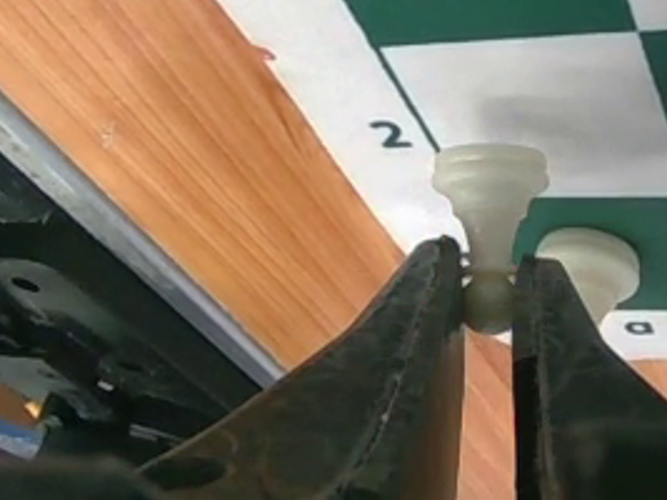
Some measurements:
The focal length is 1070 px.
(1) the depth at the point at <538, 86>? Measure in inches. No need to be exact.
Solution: 6 inches
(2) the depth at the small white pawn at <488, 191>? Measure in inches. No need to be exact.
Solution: 6 inches
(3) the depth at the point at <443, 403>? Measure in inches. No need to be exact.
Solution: 4 inches
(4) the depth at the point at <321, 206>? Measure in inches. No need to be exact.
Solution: 8 inches
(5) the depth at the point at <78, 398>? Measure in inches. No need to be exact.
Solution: 12 inches
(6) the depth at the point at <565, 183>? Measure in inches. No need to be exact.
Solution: 6 inches
